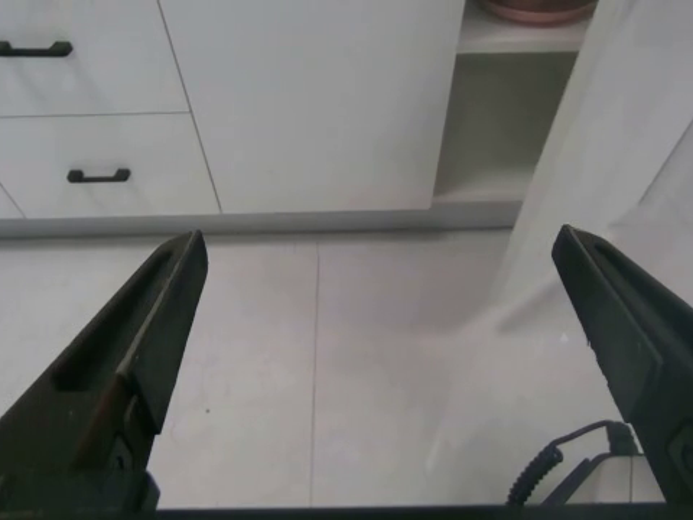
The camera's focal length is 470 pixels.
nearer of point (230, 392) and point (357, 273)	point (230, 392)
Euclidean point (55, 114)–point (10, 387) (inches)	17.4
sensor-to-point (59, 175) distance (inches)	31.1
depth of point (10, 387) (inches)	29.6
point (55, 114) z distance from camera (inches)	27.6
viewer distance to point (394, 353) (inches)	31.6
